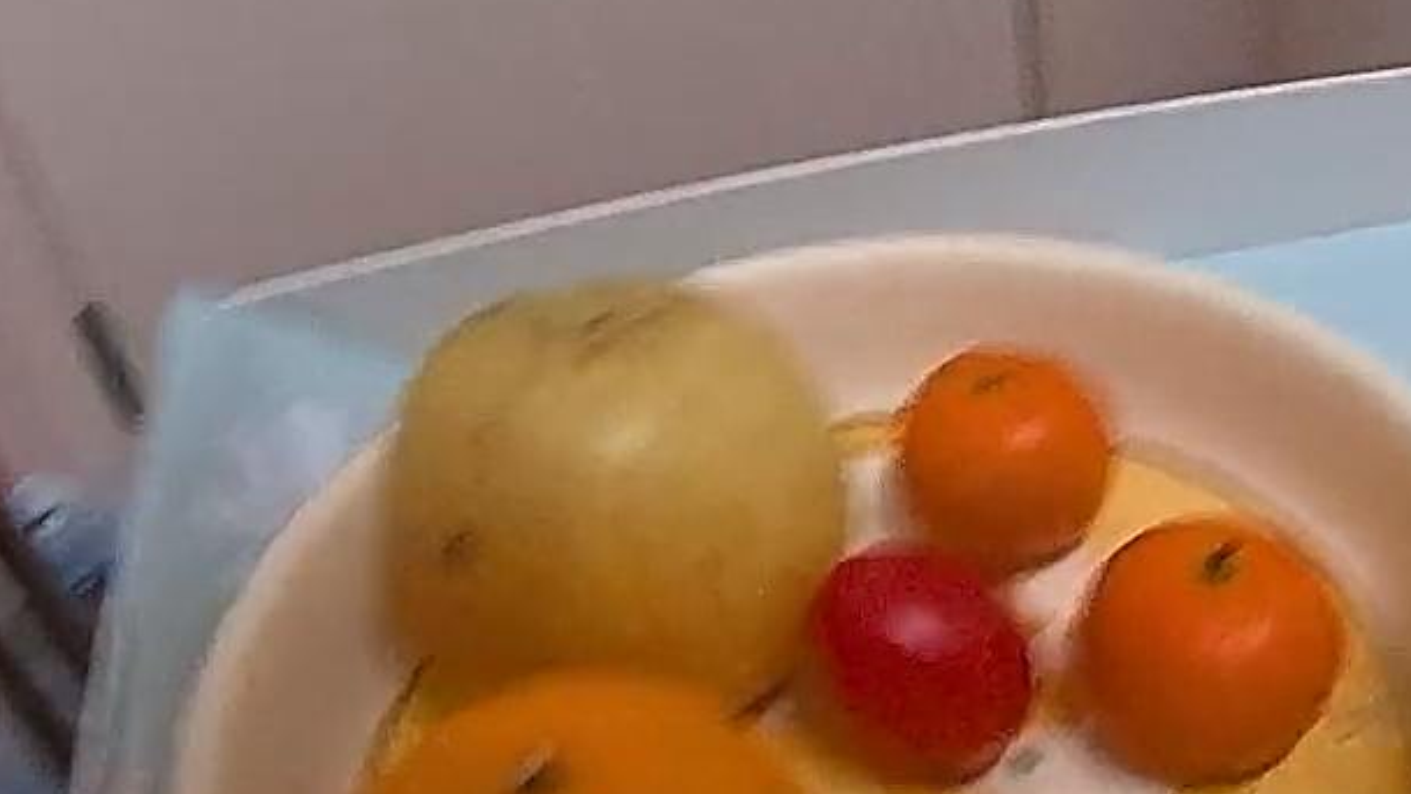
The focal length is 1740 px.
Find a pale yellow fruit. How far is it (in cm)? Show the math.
Location: (616, 474)
Endpoints: (386, 478), (842, 502)
Span in pixels = sqrt((842 - 386)^2 + (502 - 478)^2) = 457 px
Real span: about 6.7 cm
Distance from the camera = focal length * real span / span in pixels = 1740 * 6.7 / 457 = 25.5 cm
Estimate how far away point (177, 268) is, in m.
1.26
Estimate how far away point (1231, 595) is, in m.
0.24
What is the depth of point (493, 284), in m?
0.32
